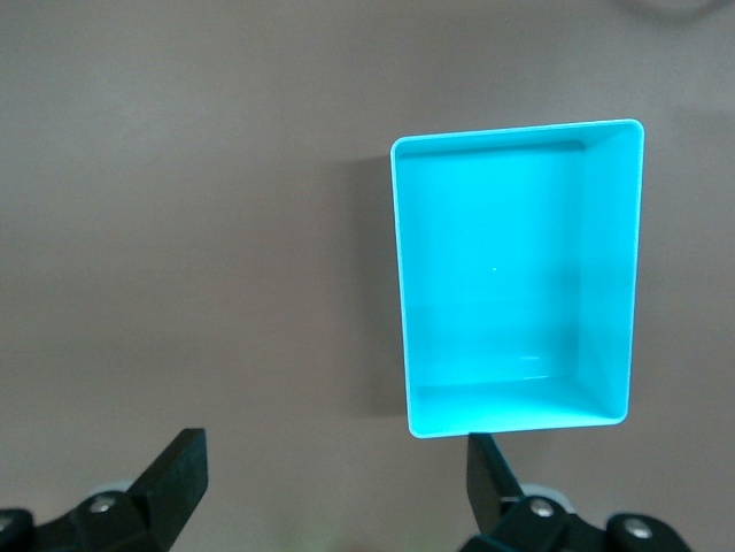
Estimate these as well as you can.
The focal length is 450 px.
claw tip to the turquoise bin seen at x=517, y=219 distance (cm) = 44.0
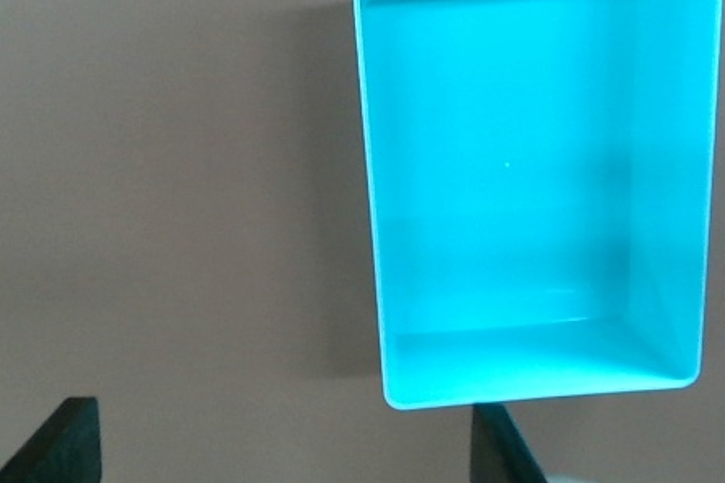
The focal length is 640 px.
claw tip to the turquoise bin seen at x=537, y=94 distance (cm) = 43.0
